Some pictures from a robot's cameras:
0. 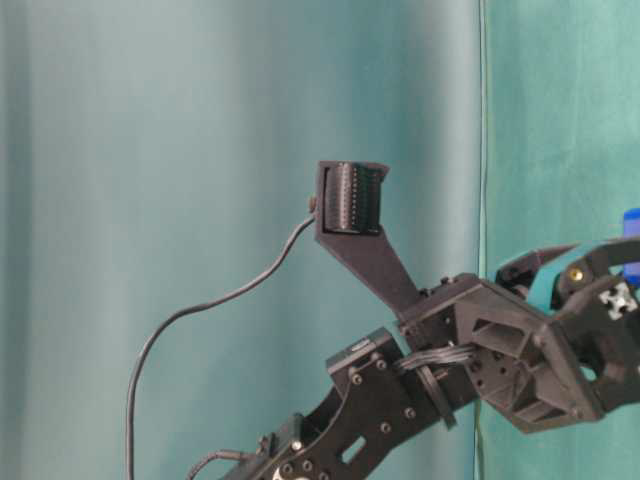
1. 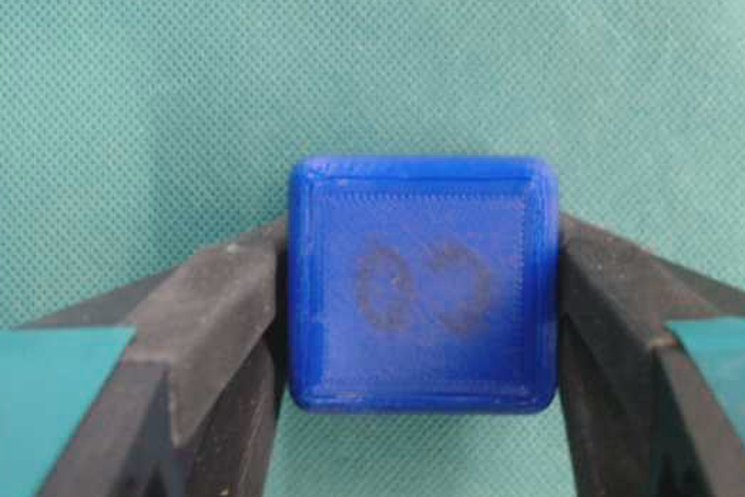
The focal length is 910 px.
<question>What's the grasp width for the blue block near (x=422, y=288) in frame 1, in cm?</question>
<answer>~3.9cm.</answer>
